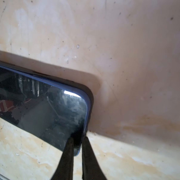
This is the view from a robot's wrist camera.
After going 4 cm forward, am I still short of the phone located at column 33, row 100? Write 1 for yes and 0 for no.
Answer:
0
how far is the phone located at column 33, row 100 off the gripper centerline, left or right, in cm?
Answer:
4.3 cm left
